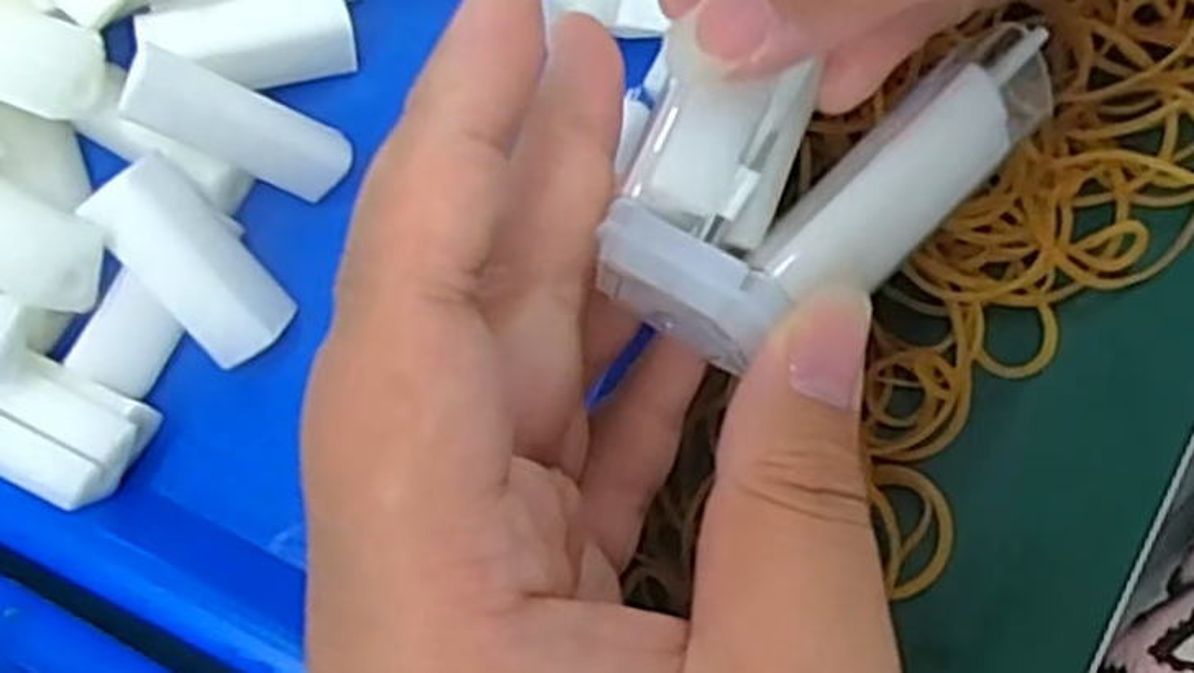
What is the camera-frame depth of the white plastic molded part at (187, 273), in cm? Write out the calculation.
Edge pixels: (114, 177), (271, 344)
Physical span parallel to the image plane: about 4.9 cm
Apparent span = sqrt((271 - 114)^2 + (344 - 177)^2) = 229 px
Focal length: about 1110 px
Distance = focal length * physical span / apparent span = 1110 * 4.9 / 229 = 23.8 cm
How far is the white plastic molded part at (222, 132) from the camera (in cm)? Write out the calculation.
Edge pixels: (128, 72), (347, 172)
Physical span parallel to the image plane: about 5.1 cm
Apparent span = sqrt((347 - 128)^2 + (172 - 72)^2) = 241 px
Distance = focal length * physical span / apparent span = 1110 * 5.1 / 241 = 23.5 cm
